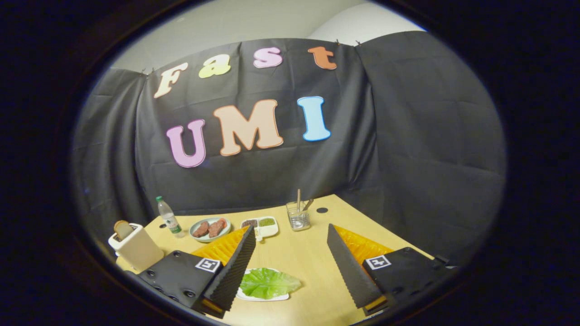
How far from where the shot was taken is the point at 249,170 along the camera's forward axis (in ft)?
2.695

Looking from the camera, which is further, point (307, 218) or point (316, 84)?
point (316, 84)

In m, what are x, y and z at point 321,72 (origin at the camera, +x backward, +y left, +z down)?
(-0.803, -0.193, -0.757)

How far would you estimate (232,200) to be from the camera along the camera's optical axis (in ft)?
2.754

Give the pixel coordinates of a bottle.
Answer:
(168, 217)

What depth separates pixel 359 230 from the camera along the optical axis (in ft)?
1.456

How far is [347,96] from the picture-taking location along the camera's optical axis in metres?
0.814

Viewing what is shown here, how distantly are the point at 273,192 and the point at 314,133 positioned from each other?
46.4 centimetres

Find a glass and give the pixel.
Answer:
(298,216)

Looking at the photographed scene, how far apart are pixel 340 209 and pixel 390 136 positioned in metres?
0.588

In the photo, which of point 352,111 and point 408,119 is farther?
point 352,111

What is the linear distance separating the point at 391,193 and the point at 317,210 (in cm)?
51.1

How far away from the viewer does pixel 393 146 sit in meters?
0.730

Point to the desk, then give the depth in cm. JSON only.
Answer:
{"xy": [312, 267], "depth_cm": 32.1}

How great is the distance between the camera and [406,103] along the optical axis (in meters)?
0.571

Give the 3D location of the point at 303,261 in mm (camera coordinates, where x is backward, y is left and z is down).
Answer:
(-354, -28, 308)

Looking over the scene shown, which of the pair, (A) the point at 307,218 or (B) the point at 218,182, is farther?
(B) the point at 218,182

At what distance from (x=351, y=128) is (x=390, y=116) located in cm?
27.9

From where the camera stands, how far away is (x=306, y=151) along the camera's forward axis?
33.32 inches

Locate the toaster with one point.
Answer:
(136, 246)

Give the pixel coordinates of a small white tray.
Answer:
[280,298]

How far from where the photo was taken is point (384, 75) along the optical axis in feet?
2.093
